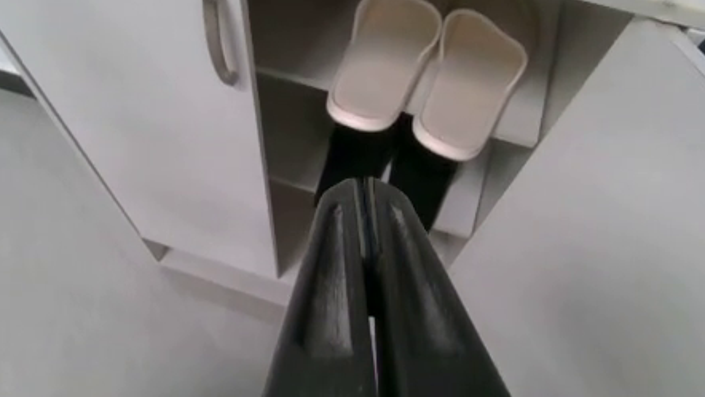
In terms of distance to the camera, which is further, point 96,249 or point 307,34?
point 96,249

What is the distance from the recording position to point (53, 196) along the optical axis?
48.58 inches

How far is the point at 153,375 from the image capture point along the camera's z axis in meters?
1.045

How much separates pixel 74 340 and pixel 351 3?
0.904 metres

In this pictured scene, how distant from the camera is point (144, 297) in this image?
1.127 m

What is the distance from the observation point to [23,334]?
42.32 inches

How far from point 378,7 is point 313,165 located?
27.6 cm

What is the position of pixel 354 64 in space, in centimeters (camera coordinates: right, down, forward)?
(0.1, -15.5, 60.9)

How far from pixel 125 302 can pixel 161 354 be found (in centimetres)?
15.4

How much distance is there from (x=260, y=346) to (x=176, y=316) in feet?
0.659

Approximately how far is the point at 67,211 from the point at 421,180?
917 mm

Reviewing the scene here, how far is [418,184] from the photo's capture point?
757 mm

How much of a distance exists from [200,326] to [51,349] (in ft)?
1.050

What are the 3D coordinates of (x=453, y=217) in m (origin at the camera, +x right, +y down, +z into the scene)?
(0.149, 0.029, 0.783)

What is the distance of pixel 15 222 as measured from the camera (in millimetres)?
1204

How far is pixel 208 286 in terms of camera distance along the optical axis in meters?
1.124

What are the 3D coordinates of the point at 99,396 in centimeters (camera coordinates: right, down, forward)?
(-52.3, 40.9, 102.3)

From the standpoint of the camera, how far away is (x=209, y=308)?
1109 mm

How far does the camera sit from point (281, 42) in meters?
0.648
